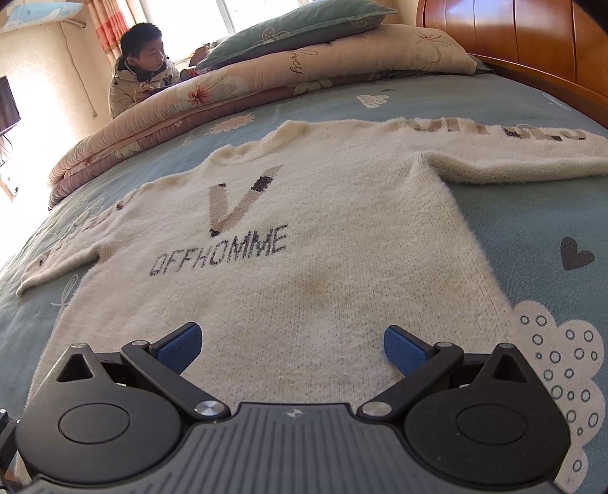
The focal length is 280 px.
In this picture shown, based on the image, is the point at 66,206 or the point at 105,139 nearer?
the point at 66,206

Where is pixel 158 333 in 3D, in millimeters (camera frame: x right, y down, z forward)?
(-108, 56, 203)

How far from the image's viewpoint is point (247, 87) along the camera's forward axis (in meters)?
0.753

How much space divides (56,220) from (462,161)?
42.12 inches

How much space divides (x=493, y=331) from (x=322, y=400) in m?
0.102

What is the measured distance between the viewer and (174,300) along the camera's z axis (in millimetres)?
228

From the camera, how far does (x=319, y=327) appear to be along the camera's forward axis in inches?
6.74

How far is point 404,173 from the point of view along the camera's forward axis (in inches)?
9.88

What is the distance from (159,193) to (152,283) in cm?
24.1

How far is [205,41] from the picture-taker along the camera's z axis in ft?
6.055

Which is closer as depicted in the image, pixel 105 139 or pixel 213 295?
pixel 213 295

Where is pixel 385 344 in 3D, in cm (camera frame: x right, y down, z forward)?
(4.8, 4.3, 13.8)

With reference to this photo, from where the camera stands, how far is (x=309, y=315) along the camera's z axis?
0.180 m

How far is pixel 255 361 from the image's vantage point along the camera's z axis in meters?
0.166

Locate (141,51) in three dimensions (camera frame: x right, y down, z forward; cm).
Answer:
(-65.4, -90.7, 83.5)

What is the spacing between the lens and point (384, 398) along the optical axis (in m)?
0.062

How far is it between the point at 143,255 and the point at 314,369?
0.820ft

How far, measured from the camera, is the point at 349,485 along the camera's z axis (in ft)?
0.120

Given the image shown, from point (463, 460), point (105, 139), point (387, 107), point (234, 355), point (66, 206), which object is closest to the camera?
point (463, 460)

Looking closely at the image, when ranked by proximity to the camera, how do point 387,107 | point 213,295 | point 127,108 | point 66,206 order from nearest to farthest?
point 213,295 → point 387,107 → point 66,206 → point 127,108

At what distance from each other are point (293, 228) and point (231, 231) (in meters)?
0.070

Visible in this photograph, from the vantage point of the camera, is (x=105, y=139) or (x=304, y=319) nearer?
(x=304, y=319)

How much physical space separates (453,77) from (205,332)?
2.952 ft
